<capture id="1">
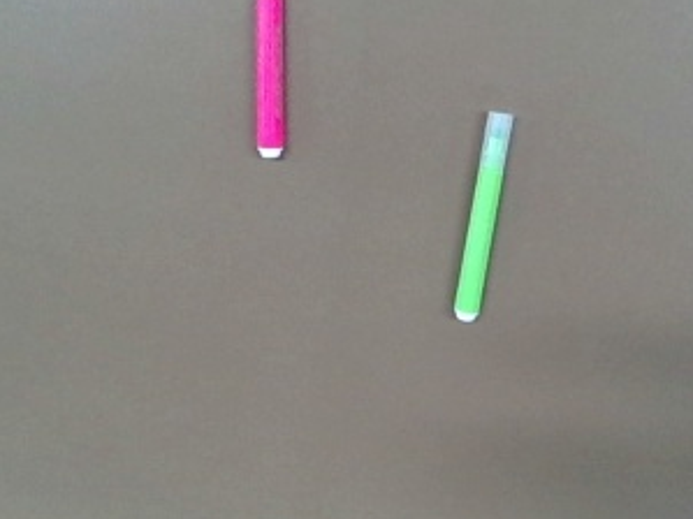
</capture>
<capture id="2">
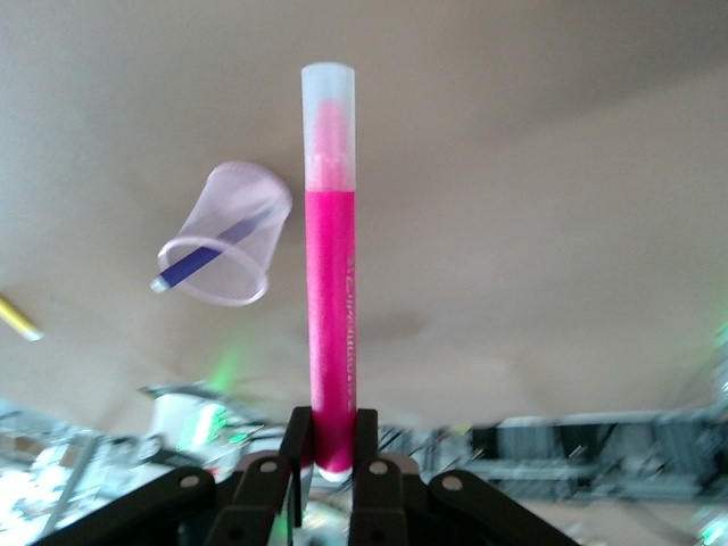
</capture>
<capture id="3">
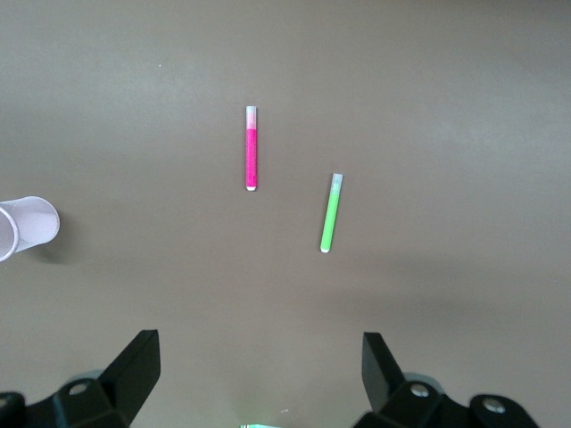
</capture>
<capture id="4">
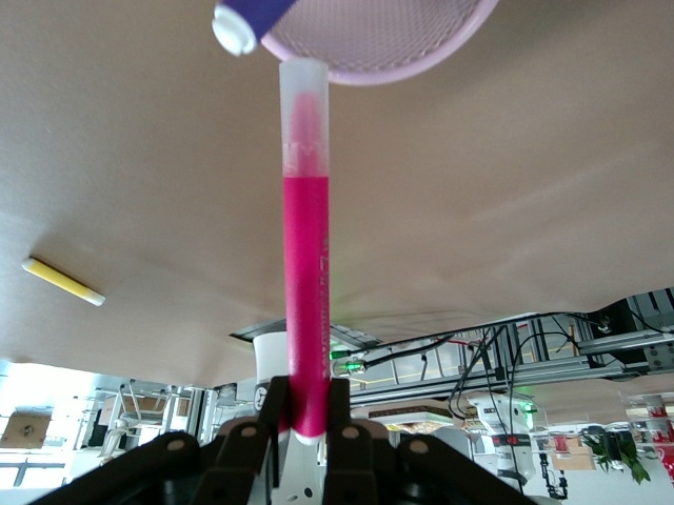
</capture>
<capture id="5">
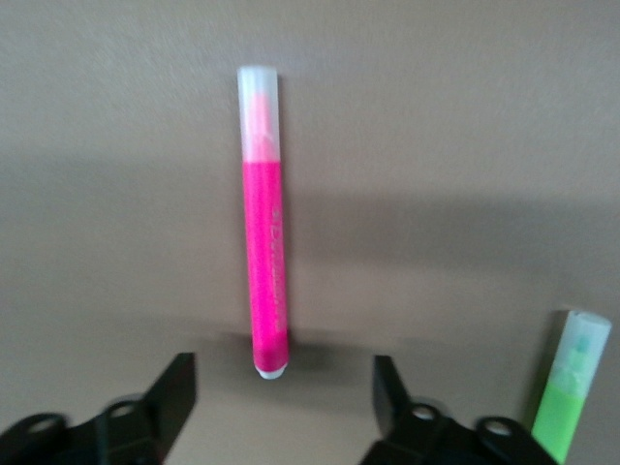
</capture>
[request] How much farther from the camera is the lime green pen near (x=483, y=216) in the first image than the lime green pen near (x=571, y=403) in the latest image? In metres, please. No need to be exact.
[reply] 0.39
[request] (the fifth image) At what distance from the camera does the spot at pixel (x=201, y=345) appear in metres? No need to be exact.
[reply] 0.18
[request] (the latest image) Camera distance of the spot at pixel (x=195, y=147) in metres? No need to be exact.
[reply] 0.16
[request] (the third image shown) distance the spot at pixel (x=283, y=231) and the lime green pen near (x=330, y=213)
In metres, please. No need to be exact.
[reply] 0.08
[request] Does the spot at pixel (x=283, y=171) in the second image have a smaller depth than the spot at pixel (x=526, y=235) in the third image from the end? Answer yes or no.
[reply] Yes
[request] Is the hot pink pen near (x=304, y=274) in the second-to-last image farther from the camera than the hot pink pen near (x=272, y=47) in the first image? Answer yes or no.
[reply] No
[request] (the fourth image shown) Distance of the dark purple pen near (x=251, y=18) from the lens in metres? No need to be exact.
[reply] 0.12
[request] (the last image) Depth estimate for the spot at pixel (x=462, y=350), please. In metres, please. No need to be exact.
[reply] 0.17
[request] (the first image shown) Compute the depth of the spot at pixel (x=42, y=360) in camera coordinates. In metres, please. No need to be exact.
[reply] 0.59
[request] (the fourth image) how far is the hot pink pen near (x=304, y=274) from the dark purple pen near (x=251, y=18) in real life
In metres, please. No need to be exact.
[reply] 0.08
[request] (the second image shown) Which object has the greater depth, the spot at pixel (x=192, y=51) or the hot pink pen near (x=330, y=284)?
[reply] spot at pixel (x=192, y=51)
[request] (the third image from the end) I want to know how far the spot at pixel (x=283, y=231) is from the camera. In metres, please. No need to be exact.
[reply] 0.58
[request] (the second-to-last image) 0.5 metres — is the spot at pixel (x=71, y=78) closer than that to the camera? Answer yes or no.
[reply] Yes
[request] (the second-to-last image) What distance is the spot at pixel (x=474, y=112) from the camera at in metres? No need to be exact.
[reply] 0.29
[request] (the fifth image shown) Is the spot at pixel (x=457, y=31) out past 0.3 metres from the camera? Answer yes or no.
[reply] No
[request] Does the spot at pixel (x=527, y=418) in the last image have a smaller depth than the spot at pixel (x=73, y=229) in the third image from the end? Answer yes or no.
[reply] Yes
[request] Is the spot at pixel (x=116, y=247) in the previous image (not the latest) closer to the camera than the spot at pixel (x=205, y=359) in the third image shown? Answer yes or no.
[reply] Yes
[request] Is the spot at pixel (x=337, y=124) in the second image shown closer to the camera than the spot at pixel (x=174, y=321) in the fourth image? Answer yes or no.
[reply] Yes
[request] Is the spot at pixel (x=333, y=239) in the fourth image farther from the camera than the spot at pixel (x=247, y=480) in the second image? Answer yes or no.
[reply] Yes
